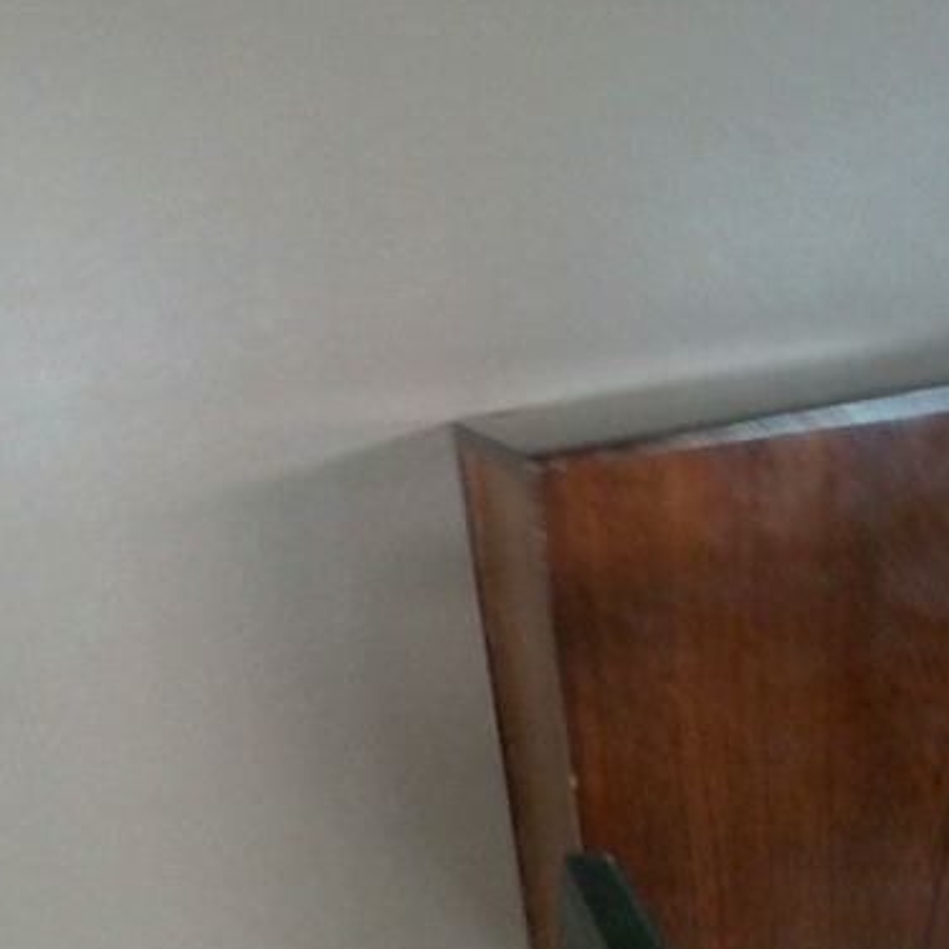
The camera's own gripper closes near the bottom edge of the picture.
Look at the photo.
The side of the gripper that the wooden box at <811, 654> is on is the right.
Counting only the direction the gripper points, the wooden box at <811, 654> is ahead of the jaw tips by 17.0 centimeters.
